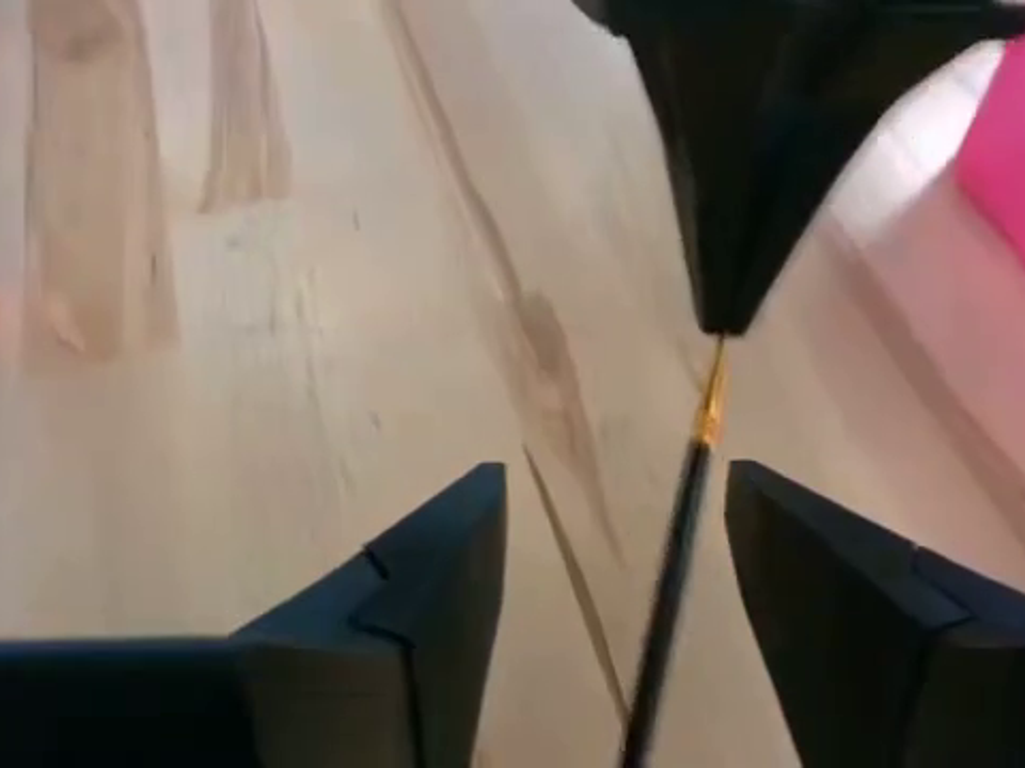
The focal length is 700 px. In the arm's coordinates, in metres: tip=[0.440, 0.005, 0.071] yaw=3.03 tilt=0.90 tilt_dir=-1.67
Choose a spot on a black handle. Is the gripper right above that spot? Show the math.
Black handle: at (665, 585)
Going straight down, the gripper lands at: (611, 609)
Error right in the picture ≈ 0.013 m
Error up in the picture ≈ 0.007 m
Picture right, in the arm's axes = (cos(yaw), sin(yaw)) = (cos(3.03), sin(3.03)) = (-0.994, 0.111)
Picture up, in the arm's axes = (-sin(yaw), cos(yaw)) = (-0.111, -0.994)
Move = error right * picture right + error up * picture up = 0.013 * (-0.994, 0.111) + 0.007 * (-0.111, -0.994) = (-0.014, -0.006) m
New position = tip + move = (0.440, 0.005) + (-0.014, -0.006) = (0.426, -0.001) m
Distance to move = sqrt((-0.014)^2 + (-0.006)^2) = 0.015 m
Lined up (within 0.02 m)? 0.015 < 0.02, so yes
